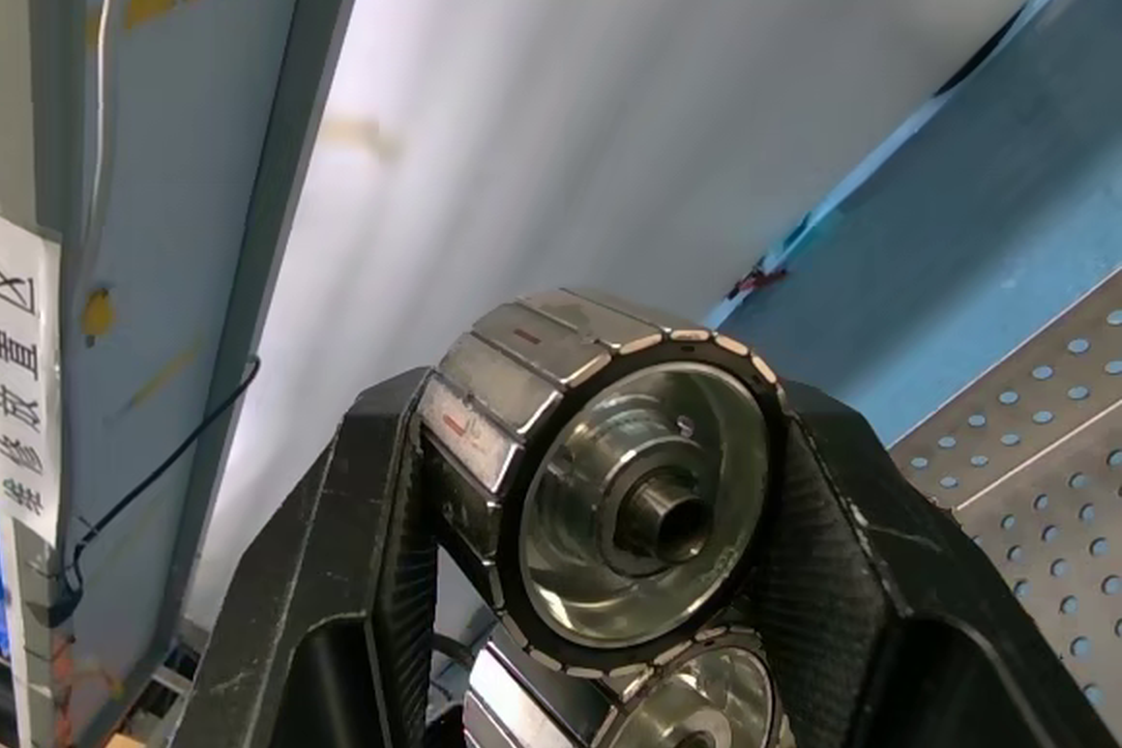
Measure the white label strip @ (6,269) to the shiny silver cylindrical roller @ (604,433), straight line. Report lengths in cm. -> About 38 cm.
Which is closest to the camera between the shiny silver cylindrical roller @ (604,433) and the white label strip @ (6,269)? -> The shiny silver cylindrical roller.
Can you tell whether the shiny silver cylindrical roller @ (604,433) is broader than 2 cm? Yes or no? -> Yes.
